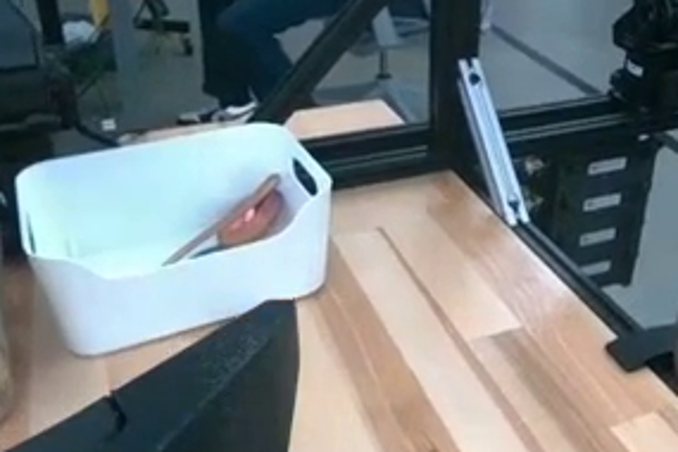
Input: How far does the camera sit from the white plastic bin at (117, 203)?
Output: About 59.4 centimetres
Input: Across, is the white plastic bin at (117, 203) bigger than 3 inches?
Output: Yes
